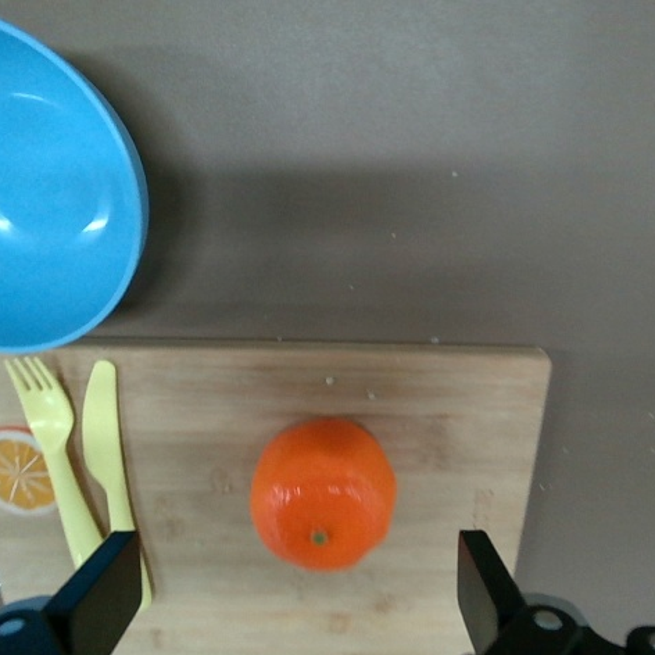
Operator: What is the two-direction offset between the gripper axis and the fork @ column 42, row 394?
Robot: left by 146 mm and up by 22 mm
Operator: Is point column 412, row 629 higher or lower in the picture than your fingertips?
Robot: lower
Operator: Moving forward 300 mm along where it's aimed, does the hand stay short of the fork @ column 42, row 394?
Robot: no
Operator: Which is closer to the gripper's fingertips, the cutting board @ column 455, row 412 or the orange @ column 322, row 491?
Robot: the orange
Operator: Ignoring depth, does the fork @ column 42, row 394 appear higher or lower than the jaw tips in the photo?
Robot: higher
